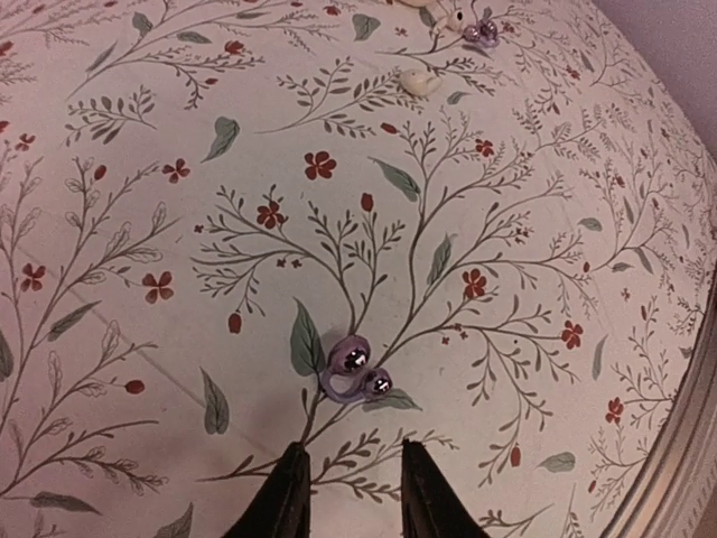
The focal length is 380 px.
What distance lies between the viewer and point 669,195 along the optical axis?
28.4 centimetres

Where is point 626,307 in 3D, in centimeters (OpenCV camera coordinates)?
(18.7, 3.0, 21.6)

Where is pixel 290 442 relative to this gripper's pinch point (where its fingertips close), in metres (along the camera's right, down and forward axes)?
(-0.026, 0.019, 0.046)

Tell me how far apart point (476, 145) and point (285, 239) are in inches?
5.11

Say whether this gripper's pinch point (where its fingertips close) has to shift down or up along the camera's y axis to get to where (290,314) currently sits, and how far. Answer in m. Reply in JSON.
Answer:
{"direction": "up", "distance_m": 0.031}

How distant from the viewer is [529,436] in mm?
169

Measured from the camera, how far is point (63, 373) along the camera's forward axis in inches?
4.75

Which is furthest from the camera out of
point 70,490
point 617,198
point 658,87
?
point 658,87

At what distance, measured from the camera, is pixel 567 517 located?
0.526 feet

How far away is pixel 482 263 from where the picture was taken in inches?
7.47

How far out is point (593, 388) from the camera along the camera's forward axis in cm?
18.9

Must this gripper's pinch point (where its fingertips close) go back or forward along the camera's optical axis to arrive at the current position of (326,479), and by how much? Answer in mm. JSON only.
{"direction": "forward", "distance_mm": 45}

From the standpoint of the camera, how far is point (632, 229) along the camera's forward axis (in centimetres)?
24.3

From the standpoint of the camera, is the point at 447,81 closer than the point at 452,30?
Yes

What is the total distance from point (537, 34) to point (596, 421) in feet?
1.090

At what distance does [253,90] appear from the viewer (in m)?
0.184

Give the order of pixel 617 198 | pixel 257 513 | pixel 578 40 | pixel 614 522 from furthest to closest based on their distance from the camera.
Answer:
pixel 578 40, pixel 617 198, pixel 614 522, pixel 257 513

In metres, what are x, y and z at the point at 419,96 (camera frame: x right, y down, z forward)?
(0.039, -0.101, 0.214)

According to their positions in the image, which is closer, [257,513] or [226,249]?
[257,513]

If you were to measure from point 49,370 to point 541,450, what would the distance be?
235 mm

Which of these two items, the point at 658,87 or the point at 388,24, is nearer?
the point at 388,24

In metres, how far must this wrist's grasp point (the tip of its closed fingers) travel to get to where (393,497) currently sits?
0.071

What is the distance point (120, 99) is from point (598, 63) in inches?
17.27

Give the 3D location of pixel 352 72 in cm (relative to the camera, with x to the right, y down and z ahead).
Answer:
(-0.2, -11.2, 20.6)

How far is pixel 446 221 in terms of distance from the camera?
19.1cm

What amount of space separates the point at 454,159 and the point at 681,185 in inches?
12.29
